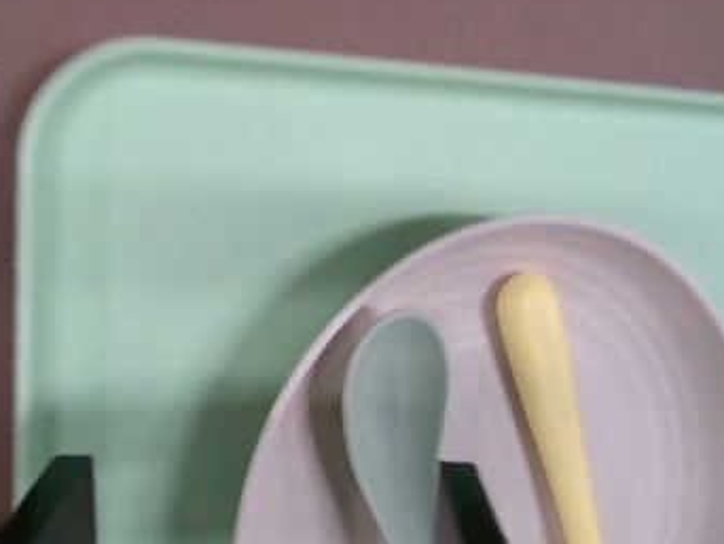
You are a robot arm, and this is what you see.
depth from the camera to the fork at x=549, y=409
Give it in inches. From where the picture was taken, the fork at x=549, y=409 is about 10.5 inches away.
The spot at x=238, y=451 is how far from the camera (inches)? The photo places the spot at x=238, y=451 at a depth of 9.6 inches.
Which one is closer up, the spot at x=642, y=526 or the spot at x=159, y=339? The nearer to the camera, of the spot at x=642, y=526 and the spot at x=159, y=339, is the spot at x=159, y=339.
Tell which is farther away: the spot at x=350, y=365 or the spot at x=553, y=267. Of the spot at x=350, y=365 and the spot at x=553, y=267, the more distant from the viewpoint is the spot at x=553, y=267.
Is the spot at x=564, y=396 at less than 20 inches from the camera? yep
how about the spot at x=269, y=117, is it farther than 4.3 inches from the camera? yep
